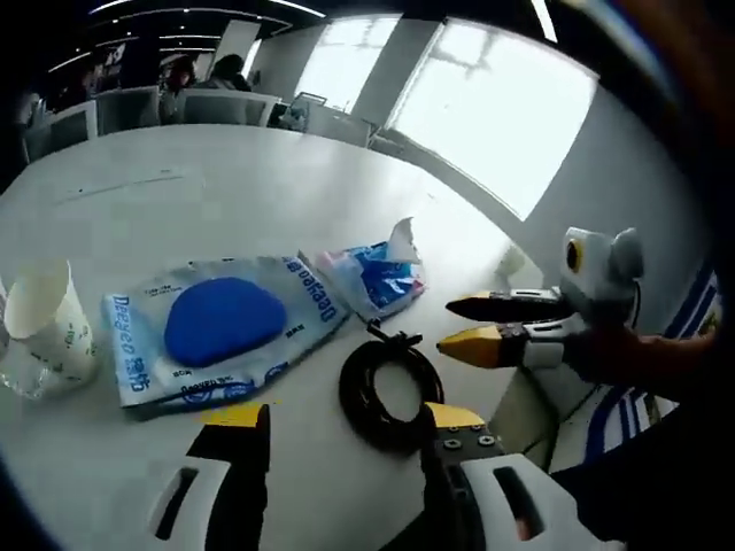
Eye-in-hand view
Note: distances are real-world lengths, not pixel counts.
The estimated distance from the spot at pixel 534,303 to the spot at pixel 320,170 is 56.0 cm.
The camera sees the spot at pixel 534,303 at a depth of 17.0 cm.
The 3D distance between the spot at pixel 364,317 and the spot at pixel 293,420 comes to 13.9 cm.
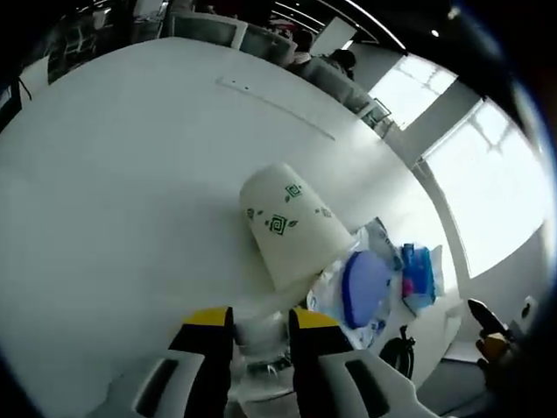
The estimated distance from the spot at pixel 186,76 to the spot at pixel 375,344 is 60.5 cm.
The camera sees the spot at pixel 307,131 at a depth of 36.7 cm.
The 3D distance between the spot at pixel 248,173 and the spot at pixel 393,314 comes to 30.7 cm.
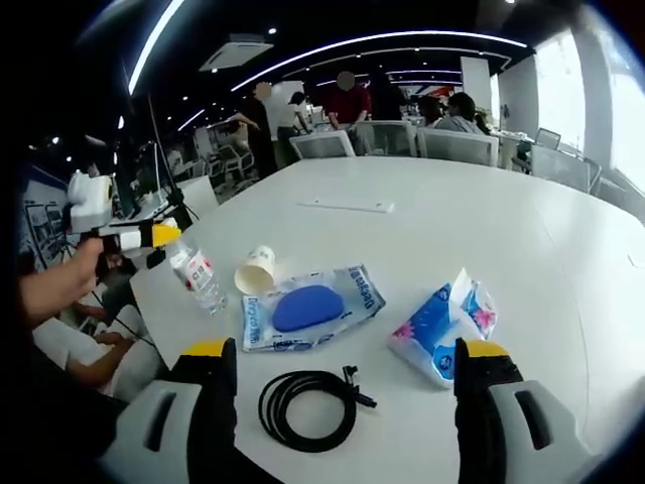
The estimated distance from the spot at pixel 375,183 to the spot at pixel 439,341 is 65.2 cm.
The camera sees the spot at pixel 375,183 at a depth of 76.5 cm.
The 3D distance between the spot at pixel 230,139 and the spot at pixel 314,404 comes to 494.6 cm.
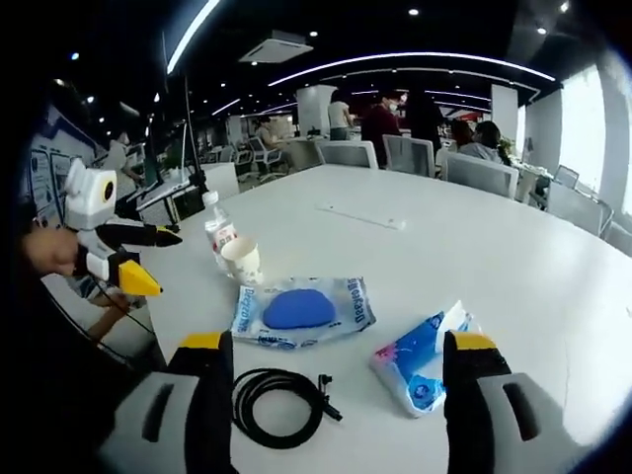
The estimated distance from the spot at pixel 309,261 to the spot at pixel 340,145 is 104.7 cm.
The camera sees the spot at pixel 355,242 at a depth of 51.1 cm.
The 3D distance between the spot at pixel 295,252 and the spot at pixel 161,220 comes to 202.2 cm.
